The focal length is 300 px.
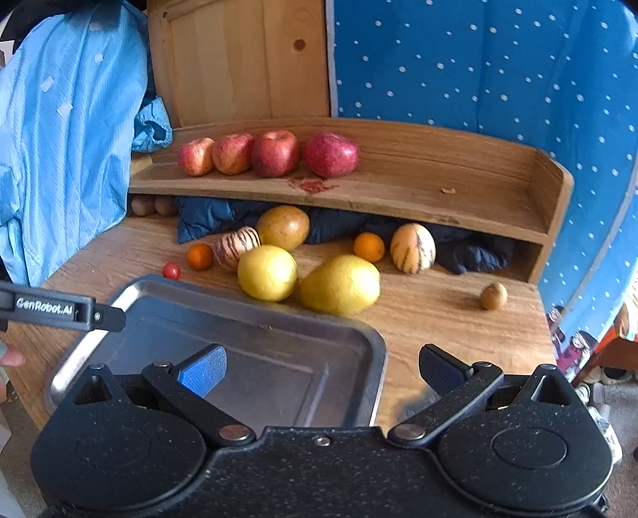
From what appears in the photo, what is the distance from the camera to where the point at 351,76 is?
1.065ft

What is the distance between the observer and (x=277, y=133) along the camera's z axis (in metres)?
0.36

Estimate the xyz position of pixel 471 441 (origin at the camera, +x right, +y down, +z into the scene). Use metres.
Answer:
(0.031, 0.035, 0.049)

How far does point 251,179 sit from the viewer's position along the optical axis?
38.4cm

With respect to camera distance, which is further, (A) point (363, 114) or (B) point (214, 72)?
(B) point (214, 72)

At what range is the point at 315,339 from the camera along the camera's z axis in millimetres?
254

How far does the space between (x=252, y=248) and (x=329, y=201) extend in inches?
4.01

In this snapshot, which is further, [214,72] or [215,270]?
[214,72]

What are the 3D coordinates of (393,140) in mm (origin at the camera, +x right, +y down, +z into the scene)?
(92, -172, 351)

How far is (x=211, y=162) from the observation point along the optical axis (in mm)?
404

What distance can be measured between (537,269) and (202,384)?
343 mm

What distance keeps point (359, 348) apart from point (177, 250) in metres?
0.29

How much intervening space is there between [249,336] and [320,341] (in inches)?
2.54

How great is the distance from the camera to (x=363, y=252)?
32.5cm

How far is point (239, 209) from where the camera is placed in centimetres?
38.1

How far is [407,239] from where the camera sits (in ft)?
0.97

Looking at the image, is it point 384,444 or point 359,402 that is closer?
point 384,444
